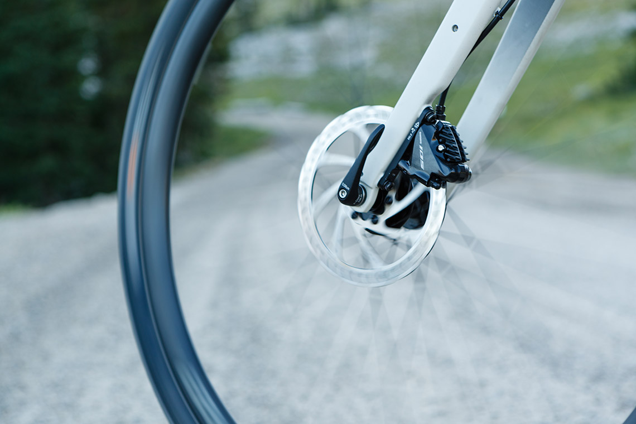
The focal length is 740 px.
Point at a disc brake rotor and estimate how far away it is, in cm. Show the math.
Location: (369, 231)
Edges: (325, 128), (399, 279)
Apparent size = √((399 - 325)² + (279 - 128)²) = 168 px
True size ≈ 15.2 cm
Depth = focal length · true size / apparent size = 740 · 15.2 / 168 = 67.0 cm
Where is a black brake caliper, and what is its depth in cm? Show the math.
Location: (437, 155)
Edges: (430, 109), (443, 185)
Apparent size = √((443 - 430)² + (185 - 109)²) = 77 px
True size ≈ 6.4 cm
Depth = focal length · true size / apparent size = 740 · 6.4 / 77 = 61.5 cm
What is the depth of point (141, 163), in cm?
69.2
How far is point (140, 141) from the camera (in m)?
0.69
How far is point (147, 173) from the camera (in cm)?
69.0
